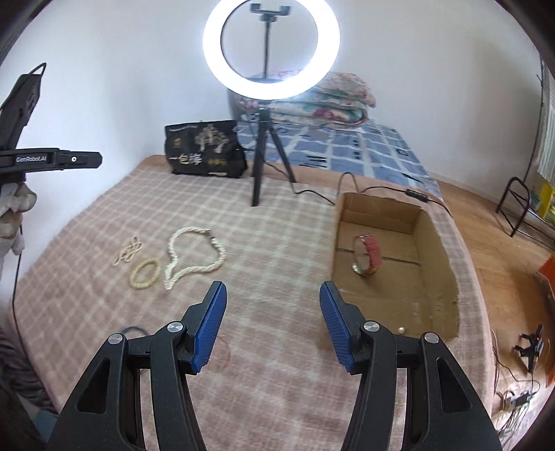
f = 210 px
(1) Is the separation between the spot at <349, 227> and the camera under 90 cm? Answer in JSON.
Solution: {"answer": true}
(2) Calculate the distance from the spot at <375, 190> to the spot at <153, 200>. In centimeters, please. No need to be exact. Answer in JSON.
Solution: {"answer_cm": 55}
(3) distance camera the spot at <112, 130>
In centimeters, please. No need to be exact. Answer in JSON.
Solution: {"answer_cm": 47}
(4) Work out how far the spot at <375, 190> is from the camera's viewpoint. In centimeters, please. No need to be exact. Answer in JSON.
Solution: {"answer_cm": 48}
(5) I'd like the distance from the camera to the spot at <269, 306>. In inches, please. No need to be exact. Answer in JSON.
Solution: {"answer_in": 10}
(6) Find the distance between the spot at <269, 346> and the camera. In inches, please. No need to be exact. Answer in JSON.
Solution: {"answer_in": 9}
